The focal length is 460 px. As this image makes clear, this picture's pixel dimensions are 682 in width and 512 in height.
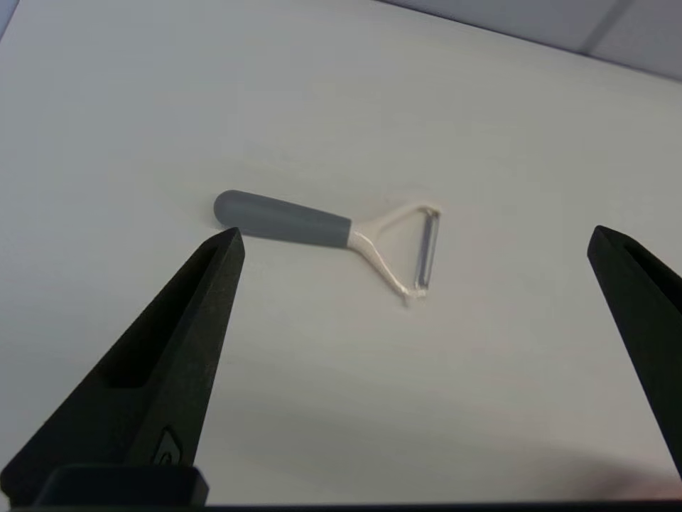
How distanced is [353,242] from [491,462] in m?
0.165

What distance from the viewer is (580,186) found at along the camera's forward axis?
317 mm

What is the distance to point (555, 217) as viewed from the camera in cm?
31.2

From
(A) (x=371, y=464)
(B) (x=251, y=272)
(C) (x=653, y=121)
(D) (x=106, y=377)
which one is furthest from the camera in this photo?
(C) (x=653, y=121)

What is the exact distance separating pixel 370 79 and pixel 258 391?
0.752ft

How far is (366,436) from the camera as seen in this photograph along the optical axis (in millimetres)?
279

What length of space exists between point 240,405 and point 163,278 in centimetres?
9.4

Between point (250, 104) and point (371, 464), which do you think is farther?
point (250, 104)

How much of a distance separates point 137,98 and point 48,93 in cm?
5.8

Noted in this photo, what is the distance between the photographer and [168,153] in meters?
0.321

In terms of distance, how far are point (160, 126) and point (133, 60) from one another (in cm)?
5.5

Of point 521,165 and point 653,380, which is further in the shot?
point 521,165

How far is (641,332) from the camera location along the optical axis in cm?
9.1

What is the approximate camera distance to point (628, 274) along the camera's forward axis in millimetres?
96

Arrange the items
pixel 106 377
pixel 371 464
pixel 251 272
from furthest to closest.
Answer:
pixel 251 272 → pixel 371 464 → pixel 106 377

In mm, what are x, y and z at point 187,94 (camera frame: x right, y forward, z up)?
(-105, 332, 112)

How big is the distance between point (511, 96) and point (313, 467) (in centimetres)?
29.1

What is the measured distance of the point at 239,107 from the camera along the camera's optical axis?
329 millimetres

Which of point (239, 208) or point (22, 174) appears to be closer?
point (239, 208)

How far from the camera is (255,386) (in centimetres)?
28.7

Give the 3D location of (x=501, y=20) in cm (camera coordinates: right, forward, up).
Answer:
(12.0, 33.3, 17.7)

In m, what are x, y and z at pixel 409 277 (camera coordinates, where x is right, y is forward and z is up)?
(0.046, 0.302, -0.014)

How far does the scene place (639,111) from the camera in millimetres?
332
